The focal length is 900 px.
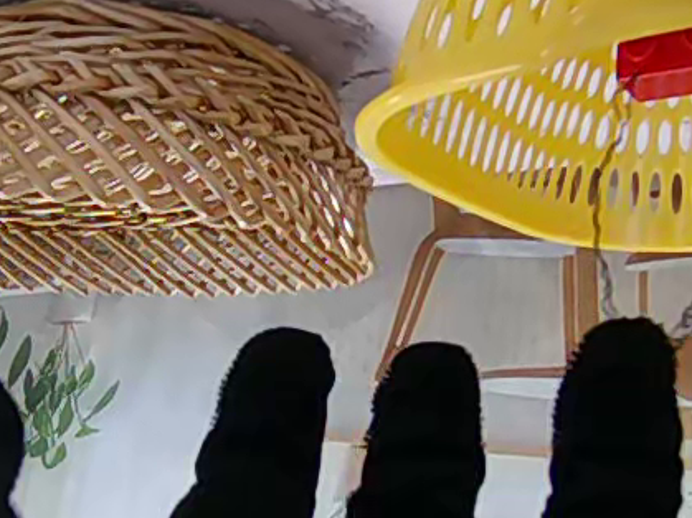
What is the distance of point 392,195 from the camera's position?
2.706 ft

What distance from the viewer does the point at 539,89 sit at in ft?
0.864

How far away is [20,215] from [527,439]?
16.07 inches

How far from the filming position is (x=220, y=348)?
870 millimetres

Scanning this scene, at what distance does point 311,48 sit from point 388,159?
0.422ft

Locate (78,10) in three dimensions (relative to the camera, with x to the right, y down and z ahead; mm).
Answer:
(-85, -78, 293)

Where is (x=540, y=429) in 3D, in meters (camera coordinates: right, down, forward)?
(0.152, 0.134, 0.695)

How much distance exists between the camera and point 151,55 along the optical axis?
0.286 m

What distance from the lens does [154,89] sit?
27.9 centimetres

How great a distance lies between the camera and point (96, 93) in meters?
0.276

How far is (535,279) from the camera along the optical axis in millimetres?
736

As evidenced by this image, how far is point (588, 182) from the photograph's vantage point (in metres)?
0.285

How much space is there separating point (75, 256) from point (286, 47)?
0.248 metres

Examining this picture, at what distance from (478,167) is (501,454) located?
1.615ft

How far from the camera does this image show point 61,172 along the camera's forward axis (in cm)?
27.1

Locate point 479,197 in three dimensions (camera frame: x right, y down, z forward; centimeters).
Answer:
(3.8, -1.7, 25.6)

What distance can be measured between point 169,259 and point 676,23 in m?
0.394
